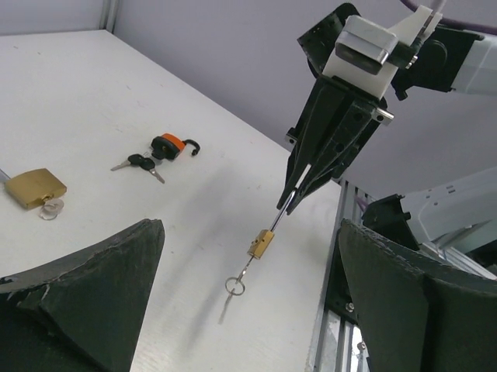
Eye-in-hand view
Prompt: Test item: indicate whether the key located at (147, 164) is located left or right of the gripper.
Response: left

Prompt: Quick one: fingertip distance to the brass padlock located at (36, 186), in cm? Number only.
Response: 31.5

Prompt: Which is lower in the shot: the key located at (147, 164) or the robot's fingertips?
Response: the robot's fingertips

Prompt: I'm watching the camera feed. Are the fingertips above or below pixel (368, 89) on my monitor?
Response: below

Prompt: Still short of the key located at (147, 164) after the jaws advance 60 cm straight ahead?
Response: nope

